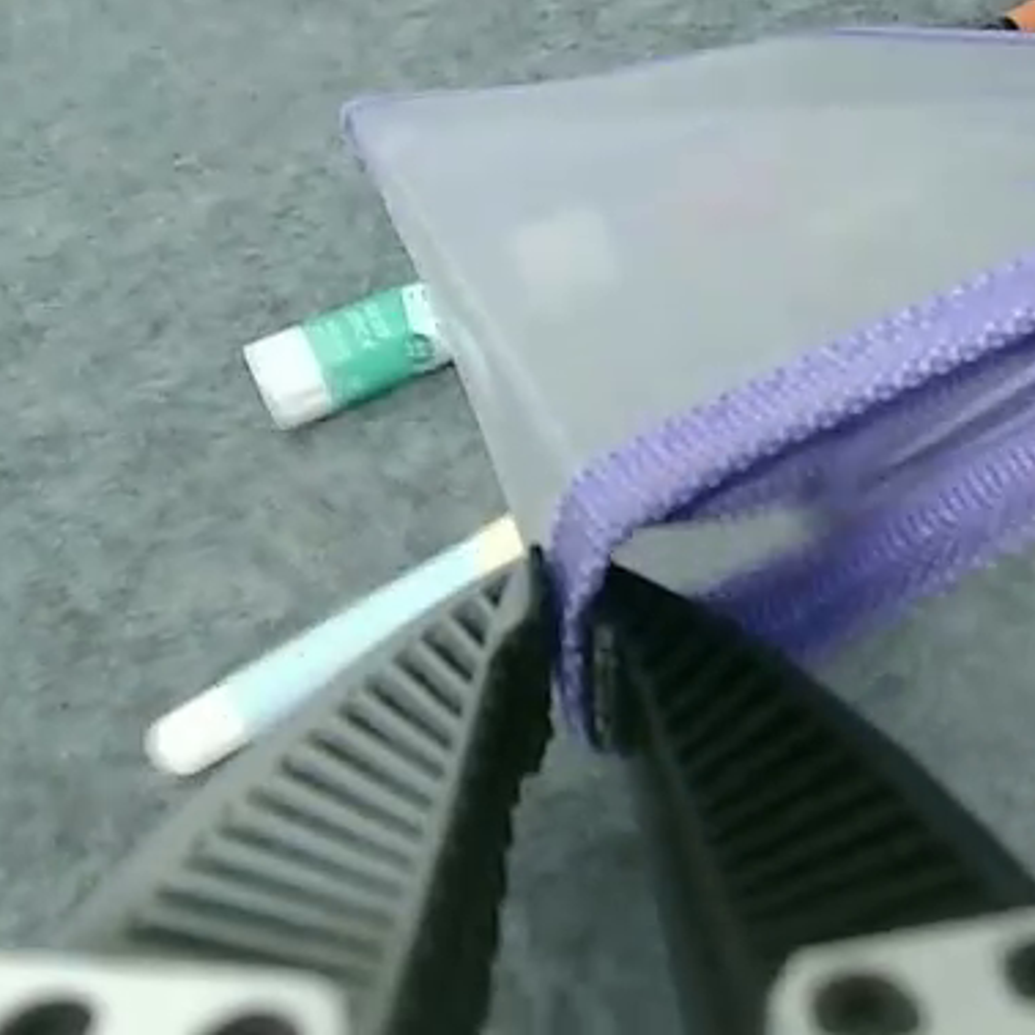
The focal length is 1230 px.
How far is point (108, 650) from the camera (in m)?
0.235
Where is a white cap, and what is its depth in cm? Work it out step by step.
Location: (280, 362)
Edge pixels: (271, 337), (307, 420)
Size in pixels = sqrt((307 - 271)**2 + (420 - 337)**2) = 90 px
Actual size ~ 1.9 cm
Depth = focal length * actual size / size in pixels = 1230 * 1.9 / 90 = 26.0 cm
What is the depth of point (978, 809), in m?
0.199
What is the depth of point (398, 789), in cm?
9.1
